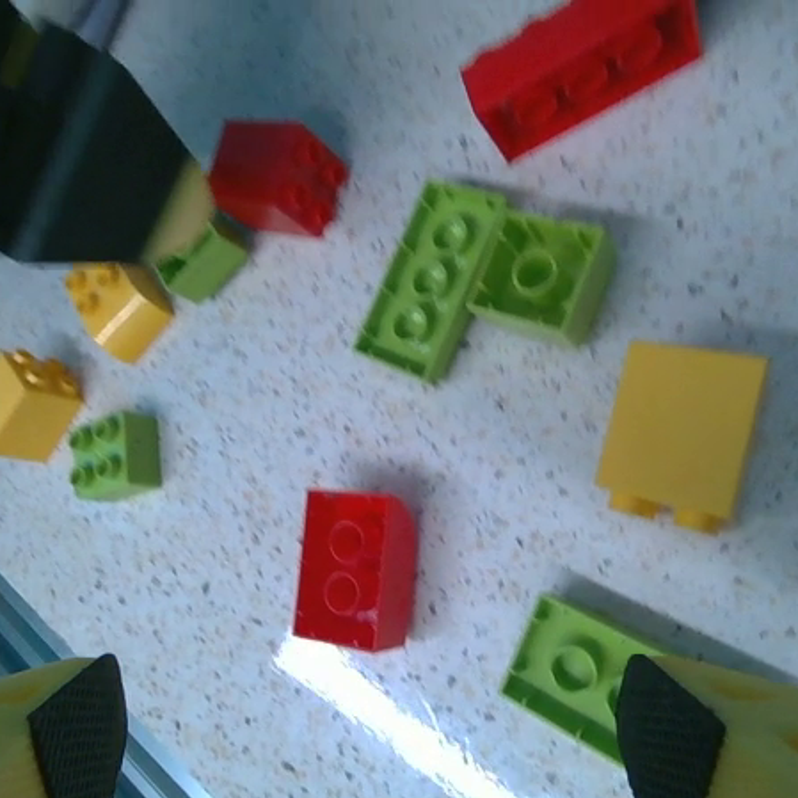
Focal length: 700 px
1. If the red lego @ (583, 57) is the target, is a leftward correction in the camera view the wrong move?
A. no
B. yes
B. yes
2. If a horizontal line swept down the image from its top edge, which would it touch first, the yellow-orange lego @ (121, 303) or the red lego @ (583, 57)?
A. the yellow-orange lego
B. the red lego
B. the red lego
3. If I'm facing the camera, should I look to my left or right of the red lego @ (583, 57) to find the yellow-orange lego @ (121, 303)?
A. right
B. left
A. right
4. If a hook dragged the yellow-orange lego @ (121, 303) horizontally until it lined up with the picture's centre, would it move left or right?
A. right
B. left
A. right
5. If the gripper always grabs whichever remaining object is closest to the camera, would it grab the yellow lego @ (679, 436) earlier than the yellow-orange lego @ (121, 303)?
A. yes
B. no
A. yes
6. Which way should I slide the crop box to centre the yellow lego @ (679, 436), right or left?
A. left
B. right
B. right
